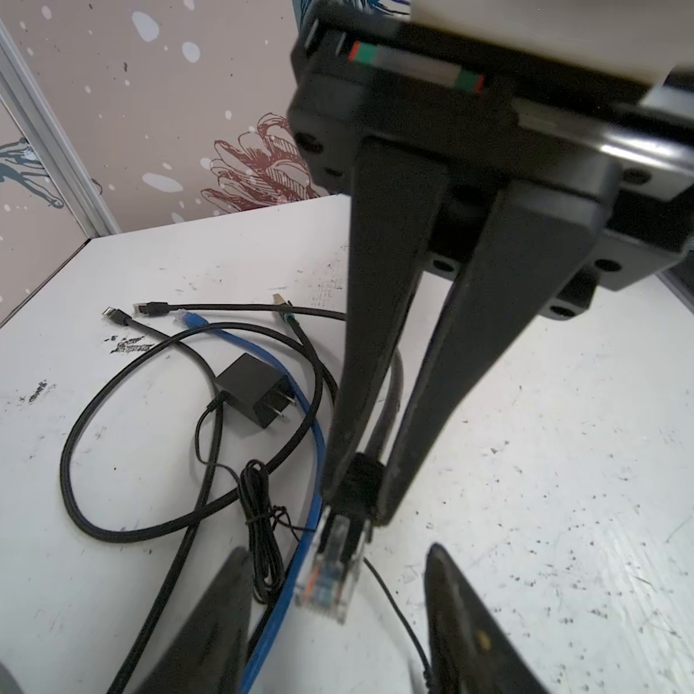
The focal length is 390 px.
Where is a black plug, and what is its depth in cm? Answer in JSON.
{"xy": [253, 384], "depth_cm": 29.2}
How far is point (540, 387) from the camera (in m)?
0.27
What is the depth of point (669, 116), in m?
0.08
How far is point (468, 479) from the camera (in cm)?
23.0
